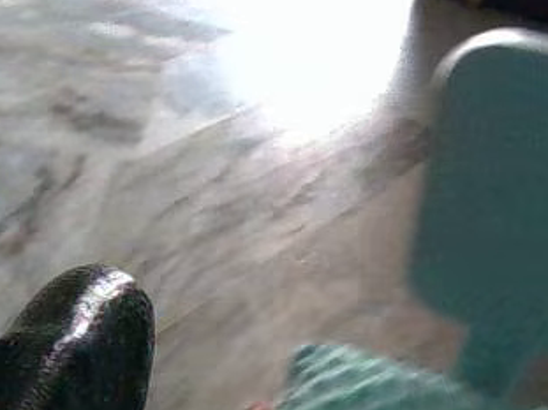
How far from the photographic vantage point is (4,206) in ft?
3.831

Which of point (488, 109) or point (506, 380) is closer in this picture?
point (488, 109)

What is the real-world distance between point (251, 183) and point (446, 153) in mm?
861

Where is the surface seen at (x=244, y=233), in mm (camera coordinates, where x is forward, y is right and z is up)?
(1173, -46, -48)

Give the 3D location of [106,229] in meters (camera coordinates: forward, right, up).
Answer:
(1.149, -0.258, -0.041)

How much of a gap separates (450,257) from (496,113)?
0.325 feet

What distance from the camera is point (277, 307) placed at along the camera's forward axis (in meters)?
1.066

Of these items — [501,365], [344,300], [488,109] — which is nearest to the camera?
[488,109]

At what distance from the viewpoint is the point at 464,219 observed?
43.0cm

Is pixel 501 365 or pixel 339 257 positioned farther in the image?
pixel 339 257

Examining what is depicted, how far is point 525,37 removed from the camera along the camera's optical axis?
0.386 metres

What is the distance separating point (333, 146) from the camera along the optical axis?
136.2 centimetres

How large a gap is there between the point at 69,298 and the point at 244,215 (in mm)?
1110

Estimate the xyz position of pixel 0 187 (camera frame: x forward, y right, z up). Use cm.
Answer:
(119.7, -43.4, 2.5)

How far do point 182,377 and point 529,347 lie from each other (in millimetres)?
596

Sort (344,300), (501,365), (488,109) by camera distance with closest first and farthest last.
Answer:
(488,109), (501,365), (344,300)

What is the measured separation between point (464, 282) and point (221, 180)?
840 millimetres

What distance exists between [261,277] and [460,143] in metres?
0.724

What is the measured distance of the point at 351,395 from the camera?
44.1 centimetres

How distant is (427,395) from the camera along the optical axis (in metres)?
0.440

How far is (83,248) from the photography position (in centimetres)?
111.6

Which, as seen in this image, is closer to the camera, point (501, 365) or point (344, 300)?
point (501, 365)

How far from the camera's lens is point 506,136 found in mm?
397
